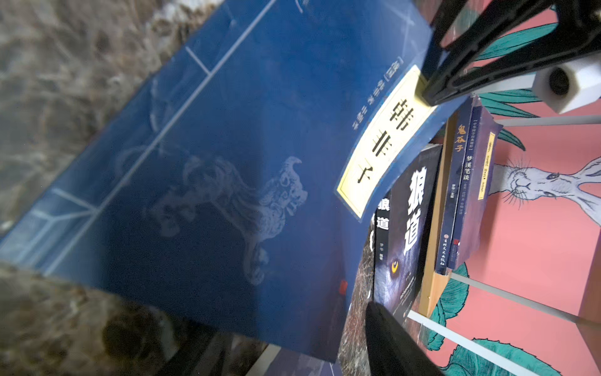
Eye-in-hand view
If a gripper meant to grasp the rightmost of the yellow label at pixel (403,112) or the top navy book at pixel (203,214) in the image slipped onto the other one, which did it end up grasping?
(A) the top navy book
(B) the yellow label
A

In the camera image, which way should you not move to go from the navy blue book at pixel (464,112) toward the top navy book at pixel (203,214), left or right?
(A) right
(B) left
A

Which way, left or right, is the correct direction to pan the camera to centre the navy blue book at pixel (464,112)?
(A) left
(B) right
B

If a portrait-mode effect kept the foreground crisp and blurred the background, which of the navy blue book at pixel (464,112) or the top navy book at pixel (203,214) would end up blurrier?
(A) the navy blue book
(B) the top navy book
A

